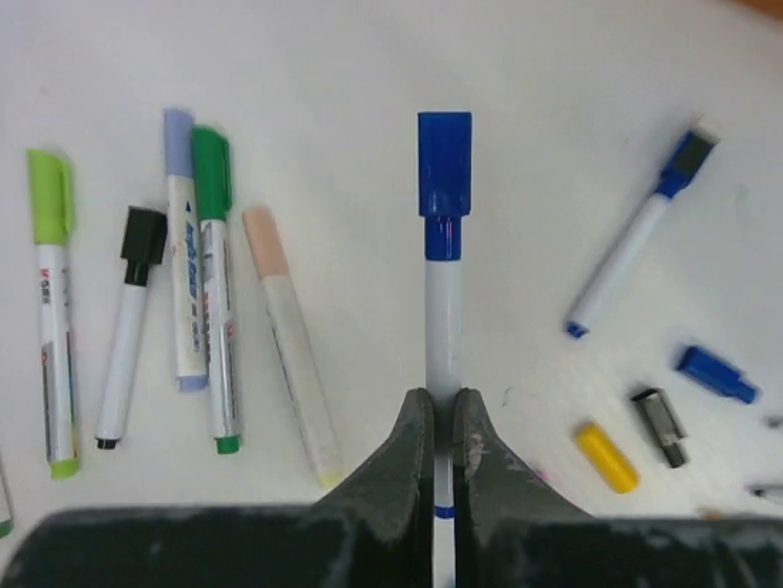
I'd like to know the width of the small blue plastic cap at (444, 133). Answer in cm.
1.2 cm.
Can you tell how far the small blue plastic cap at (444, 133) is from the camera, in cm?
12.3 cm.
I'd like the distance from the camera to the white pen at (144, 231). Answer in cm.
23.4 cm.
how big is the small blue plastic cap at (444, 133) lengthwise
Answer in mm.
23 mm.
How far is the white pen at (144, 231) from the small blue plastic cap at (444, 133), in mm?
171 mm.
